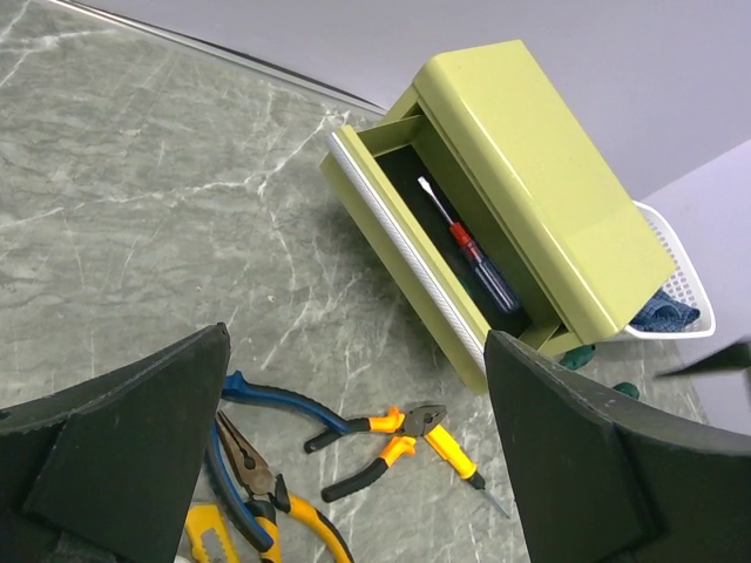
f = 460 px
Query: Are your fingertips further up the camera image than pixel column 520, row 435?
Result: yes
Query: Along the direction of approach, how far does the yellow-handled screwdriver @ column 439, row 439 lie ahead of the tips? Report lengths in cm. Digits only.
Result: 8.2
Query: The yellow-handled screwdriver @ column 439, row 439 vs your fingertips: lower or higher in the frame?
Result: lower
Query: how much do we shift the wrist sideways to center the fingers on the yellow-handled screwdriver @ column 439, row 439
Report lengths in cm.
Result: right 6.7
